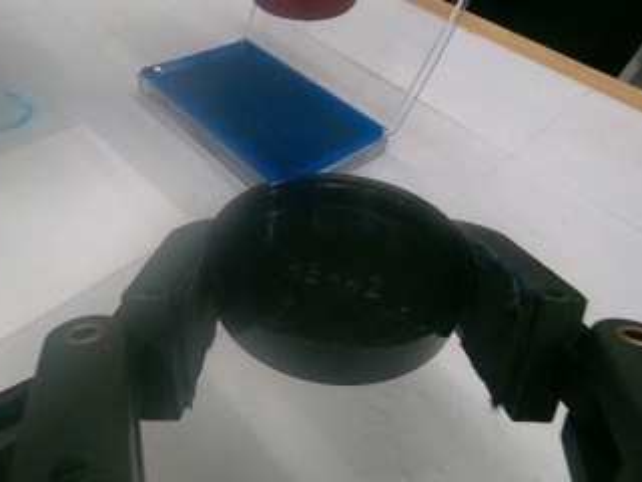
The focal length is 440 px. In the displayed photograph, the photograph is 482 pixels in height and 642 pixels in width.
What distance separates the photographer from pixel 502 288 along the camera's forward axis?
0.074m

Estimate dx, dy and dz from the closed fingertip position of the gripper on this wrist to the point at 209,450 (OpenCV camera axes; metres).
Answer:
(-0.040, 0.064, 0.032)

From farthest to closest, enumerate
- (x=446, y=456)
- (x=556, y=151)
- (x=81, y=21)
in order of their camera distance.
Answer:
(x=81, y=21)
(x=556, y=151)
(x=446, y=456)

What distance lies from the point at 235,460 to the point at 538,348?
113 mm

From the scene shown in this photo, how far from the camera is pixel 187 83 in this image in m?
0.263

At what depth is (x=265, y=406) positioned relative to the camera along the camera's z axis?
0.158 metres

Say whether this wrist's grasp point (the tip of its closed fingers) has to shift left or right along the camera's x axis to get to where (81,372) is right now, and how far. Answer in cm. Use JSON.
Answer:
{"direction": "left", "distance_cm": 3.2}

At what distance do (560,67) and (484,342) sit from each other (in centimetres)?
45.8

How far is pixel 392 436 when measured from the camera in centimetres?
15.8

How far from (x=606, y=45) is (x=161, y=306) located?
5.865ft

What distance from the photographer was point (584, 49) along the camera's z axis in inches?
58.79

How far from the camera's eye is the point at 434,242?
0.289 feet

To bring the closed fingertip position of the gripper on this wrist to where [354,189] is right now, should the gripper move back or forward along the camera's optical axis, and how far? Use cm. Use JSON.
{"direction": "back", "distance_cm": 1.8}

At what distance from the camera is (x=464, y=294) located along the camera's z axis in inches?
3.16

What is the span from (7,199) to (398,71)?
0.923ft

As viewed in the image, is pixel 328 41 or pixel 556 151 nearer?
pixel 556 151

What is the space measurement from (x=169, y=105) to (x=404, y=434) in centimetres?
21.3

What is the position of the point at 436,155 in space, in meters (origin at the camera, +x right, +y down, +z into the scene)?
(0.072, -0.053, 0.278)

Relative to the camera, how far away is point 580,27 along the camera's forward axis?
1474 millimetres

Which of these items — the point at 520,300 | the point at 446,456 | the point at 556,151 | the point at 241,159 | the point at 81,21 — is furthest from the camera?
the point at 81,21

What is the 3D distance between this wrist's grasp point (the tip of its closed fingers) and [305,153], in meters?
0.134

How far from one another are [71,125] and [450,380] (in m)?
0.240

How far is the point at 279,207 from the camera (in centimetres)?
9.6

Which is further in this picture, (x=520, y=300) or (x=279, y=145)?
(x=279, y=145)

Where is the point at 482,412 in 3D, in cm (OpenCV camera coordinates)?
(6.2, 6.6, 17.0)

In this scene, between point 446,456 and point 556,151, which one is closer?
point 446,456

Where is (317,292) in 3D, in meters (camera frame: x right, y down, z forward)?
(-0.001, 0.010, 0.085)
